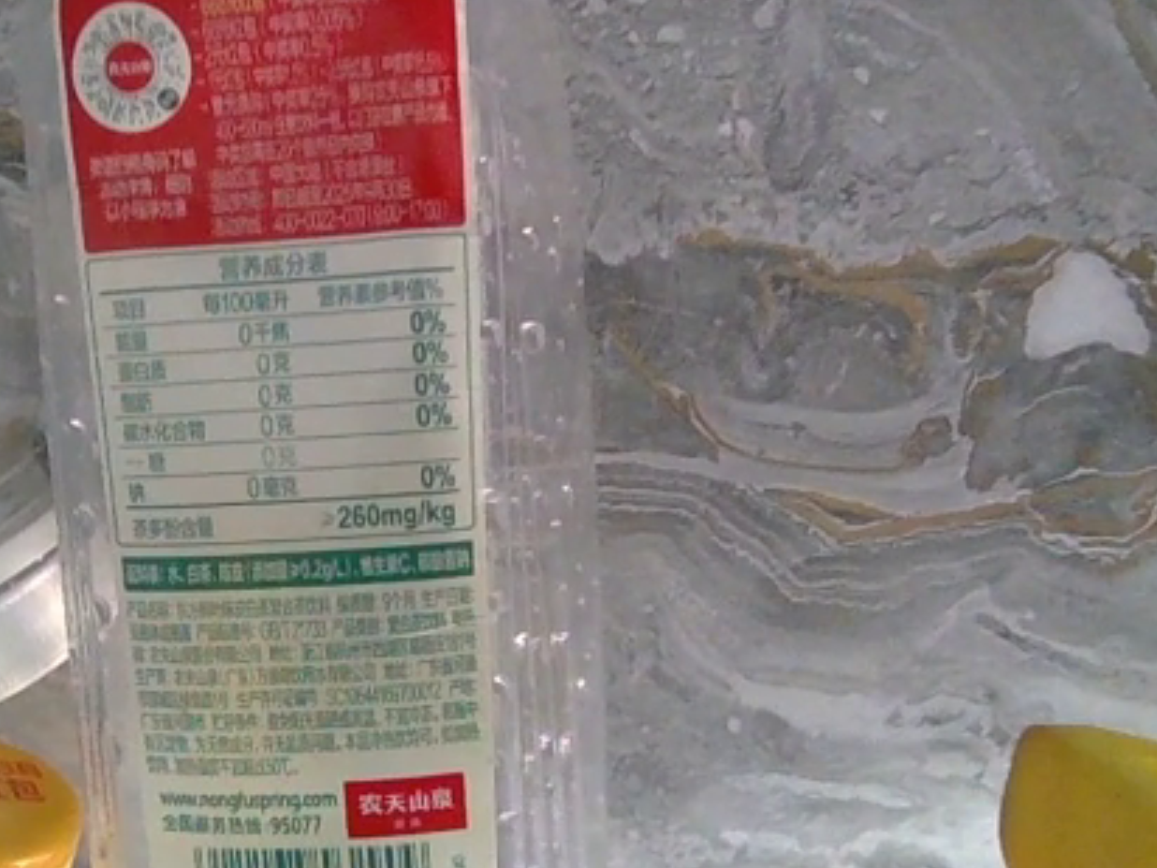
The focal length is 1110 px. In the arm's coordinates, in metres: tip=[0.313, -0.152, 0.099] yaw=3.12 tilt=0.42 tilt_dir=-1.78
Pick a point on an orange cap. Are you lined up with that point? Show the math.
Orange cap: at (18, 844)
Where the gripper would land: (461, 711)
Gap right in the picture ≈ -0.056 m
Gap up in the picture ≈ -0.025 m
Picture right, in the arm's axes = (cos(yaw), sin(yaw)) = (cos(3.12), sin(3.12)) = (-1.000, 0.022)
Picture up, in the arm's axes = (-sin(yaw), cos(yaw)) = (-0.022, -1.000)
Move = gap right · picture right + gap up · picture up = -0.056 · (-1.000, 0.022) + (-0.025) · (-0.022, -1.000) = (0.057, 0.024) m
New position = tip + move = (0.313, -0.152) + (0.057, 0.024) = (0.370, -0.128) m
Length of the move = √(0.057² + 0.024²) = 0.062 m
Lined up (within 0.02 m)? 0.062 ≥ 0.02, so no
